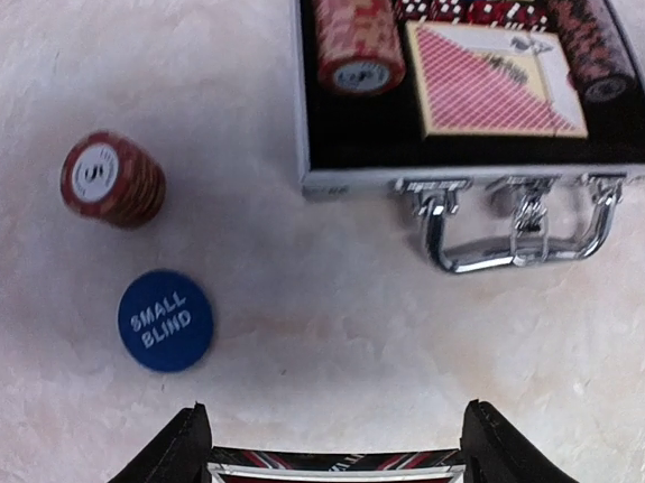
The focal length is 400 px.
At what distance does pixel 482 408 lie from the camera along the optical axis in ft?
0.268

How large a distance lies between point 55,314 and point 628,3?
0.460 metres

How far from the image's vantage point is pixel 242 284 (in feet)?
0.591

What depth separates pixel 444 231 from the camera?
167mm

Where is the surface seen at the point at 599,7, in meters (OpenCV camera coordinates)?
(0.160, -0.135, 0.161)

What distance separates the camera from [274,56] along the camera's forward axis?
199 millimetres

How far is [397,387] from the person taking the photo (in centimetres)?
17.3

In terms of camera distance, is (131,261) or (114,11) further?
(114,11)

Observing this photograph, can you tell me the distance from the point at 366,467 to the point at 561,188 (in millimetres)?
176

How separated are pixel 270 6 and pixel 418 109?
0.114 meters

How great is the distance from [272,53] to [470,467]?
207 millimetres

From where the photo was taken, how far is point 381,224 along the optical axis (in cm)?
18.4

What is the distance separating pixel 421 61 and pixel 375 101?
0.099ft

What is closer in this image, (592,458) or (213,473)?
(213,473)

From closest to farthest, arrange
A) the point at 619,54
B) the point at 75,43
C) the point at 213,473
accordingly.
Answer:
the point at 213,473 < the point at 619,54 < the point at 75,43

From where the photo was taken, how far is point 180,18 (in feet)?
0.669

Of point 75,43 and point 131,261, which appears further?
point 75,43

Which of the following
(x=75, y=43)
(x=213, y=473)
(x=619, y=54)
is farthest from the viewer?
(x=75, y=43)

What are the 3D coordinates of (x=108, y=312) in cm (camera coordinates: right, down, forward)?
(-10.8, 3.6, 17.8)

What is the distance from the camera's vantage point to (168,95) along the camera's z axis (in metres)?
0.195

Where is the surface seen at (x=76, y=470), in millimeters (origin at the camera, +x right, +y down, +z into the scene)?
(-135, 126, 163)

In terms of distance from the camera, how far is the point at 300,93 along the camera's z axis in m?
0.160

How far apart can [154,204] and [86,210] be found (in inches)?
1.39
